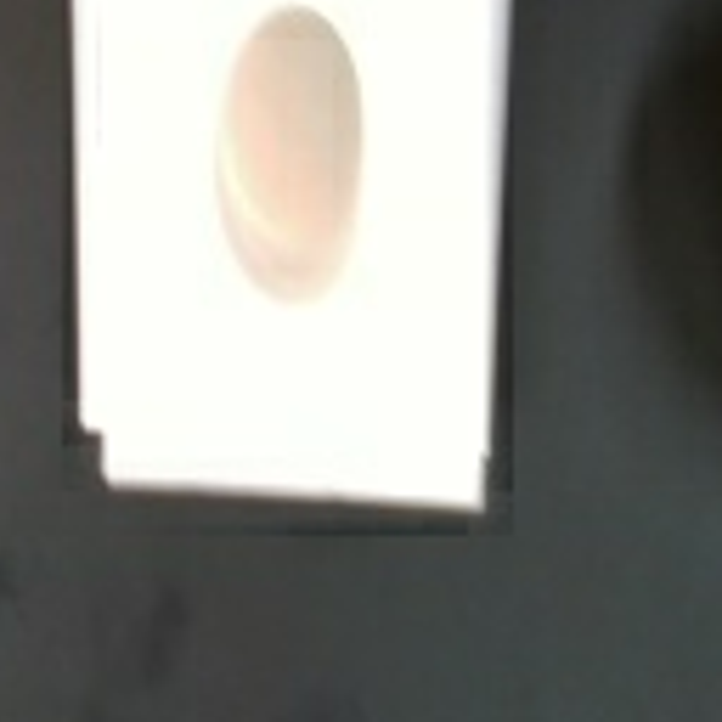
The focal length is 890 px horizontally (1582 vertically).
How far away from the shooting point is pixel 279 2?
4.91 inches

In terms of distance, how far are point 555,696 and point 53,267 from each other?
0.419 ft

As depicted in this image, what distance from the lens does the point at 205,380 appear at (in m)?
0.130

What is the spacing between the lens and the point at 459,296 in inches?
5.20

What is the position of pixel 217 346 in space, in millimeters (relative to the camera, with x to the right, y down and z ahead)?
(-21, -1, 130)

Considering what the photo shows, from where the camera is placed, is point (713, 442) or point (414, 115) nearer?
point (414, 115)

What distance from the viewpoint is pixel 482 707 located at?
0.214 metres

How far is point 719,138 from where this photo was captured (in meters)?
0.199

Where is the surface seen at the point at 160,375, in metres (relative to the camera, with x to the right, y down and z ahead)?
(-0.029, 0.001, 0.130)

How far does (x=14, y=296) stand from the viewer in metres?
0.188

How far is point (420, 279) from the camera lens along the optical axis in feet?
0.432

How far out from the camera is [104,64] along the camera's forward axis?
4.84 inches

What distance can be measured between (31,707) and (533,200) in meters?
0.131

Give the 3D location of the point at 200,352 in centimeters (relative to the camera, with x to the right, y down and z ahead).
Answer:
(-2.4, -0.1, 13.0)

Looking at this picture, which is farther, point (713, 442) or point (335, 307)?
point (713, 442)

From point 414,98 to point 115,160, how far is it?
4.3 cm

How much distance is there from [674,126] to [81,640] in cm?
14.6

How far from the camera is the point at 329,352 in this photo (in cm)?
13.2

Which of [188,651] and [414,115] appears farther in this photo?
[188,651]

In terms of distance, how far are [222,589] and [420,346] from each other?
8.7 cm

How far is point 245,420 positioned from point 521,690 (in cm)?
10.6
